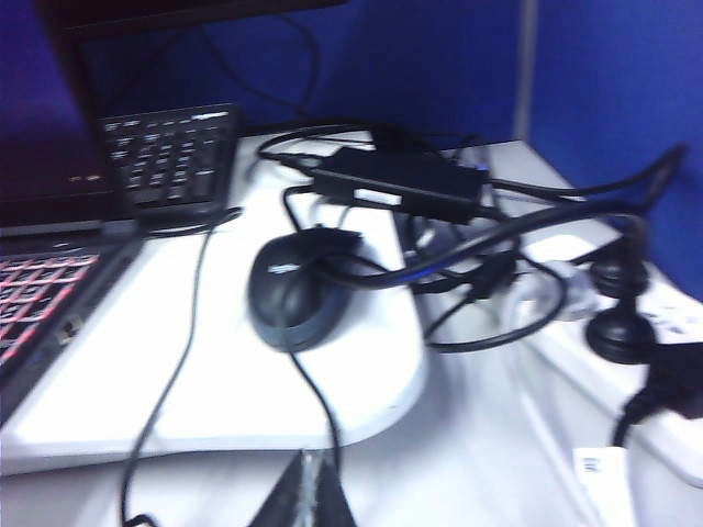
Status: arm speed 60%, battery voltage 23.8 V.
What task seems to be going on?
The gripper seems to be approaching a mouse and some cables, but the exact task isn't clear.
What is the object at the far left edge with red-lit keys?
It is an open laptop.
How far does the spot at pixel (653, 205) lie from the point of view of this shot?
Looks like 370 mm.
Which object, the spot at pixel (186, 59) or the spot at pixel (642, 118), has more distance to the camera?
The spot at pixel (186, 59), it's more distant.
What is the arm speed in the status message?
60%
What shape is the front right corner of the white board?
Rounded
how about the power brick at (401, 181), is it farther than 200 mm from the camera
Reply YES or NO.
YES
